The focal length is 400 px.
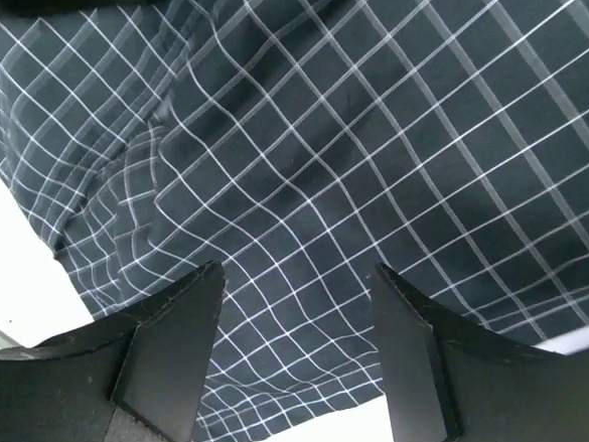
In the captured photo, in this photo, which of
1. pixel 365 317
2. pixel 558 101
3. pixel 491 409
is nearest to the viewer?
pixel 491 409

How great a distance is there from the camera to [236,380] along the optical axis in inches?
9.50

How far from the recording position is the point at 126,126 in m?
0.22

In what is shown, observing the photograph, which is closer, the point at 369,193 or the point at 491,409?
the point at 491,409

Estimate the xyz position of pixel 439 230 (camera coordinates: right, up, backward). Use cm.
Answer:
(6.1, -0.4, -16.3)

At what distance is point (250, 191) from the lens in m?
0.18

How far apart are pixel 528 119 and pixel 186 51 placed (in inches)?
5.80

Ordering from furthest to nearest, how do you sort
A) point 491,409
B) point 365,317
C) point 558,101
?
point 365,317
point 558,101
point 491,409

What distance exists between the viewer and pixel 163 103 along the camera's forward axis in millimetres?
201

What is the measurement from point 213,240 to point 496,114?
0.448ft

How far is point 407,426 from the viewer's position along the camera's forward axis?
3.62 inches

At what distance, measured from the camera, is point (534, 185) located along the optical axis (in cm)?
14.4

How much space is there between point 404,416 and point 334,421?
0.14 m

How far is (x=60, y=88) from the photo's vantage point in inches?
8.62

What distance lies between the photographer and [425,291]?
0.17 m

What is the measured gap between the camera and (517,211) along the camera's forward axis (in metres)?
0.15

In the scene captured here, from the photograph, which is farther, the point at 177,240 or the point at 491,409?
the point at 177,240

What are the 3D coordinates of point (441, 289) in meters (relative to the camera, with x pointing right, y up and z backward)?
(0.065, -0.030, -0.172)

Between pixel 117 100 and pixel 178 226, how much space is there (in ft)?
0.26

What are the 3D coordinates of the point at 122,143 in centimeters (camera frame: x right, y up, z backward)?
(-9.5, 4.3, -22.1)

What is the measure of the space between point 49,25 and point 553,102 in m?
0.23

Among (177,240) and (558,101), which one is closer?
(558,101)

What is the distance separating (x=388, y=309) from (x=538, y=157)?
0.275 ft
